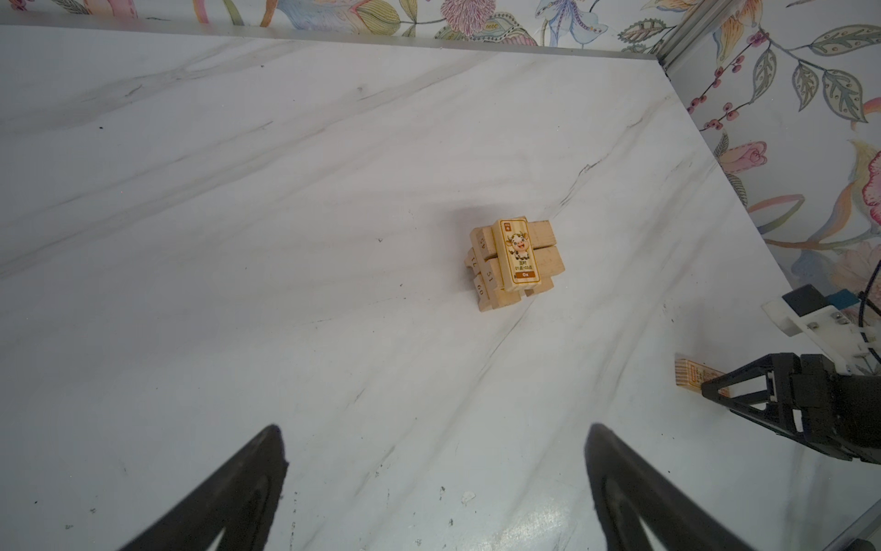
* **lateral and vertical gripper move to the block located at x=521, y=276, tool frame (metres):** right: 0.076, down: 0.037
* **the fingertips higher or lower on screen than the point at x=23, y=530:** higher
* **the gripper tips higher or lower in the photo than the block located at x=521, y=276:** lower
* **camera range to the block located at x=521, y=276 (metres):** 0.264
